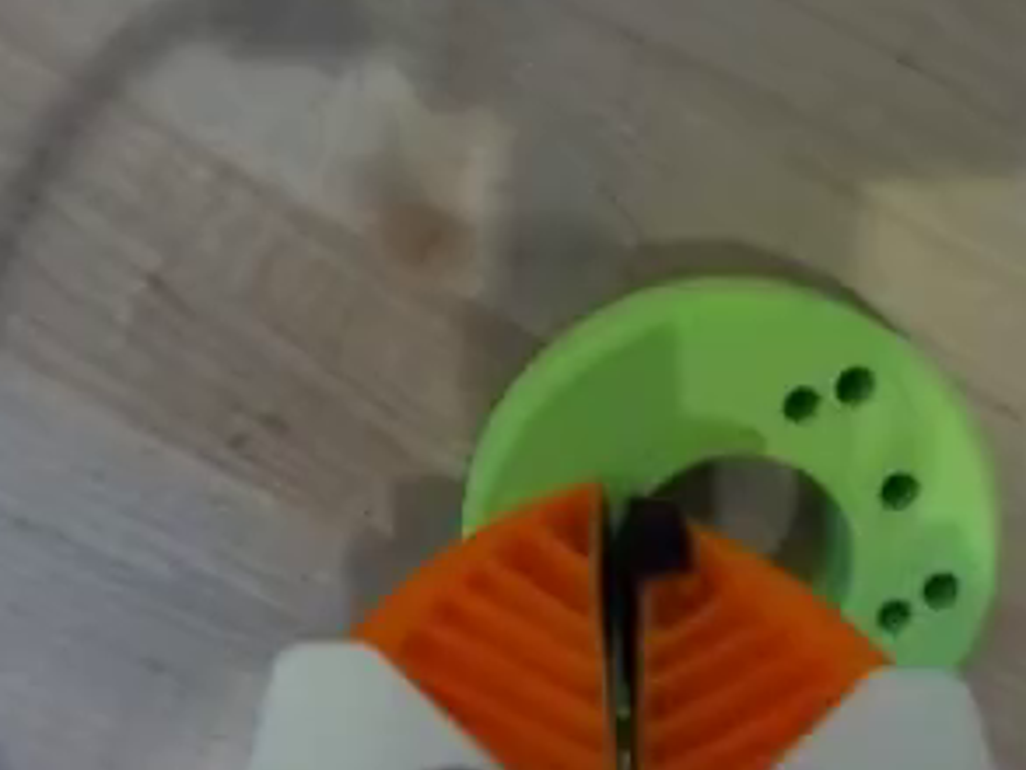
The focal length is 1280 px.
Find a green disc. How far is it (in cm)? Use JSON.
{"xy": [873, 470], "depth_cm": 19.5}
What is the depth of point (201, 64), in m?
0.192
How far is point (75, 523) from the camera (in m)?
0.212
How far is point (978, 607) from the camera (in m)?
0.199
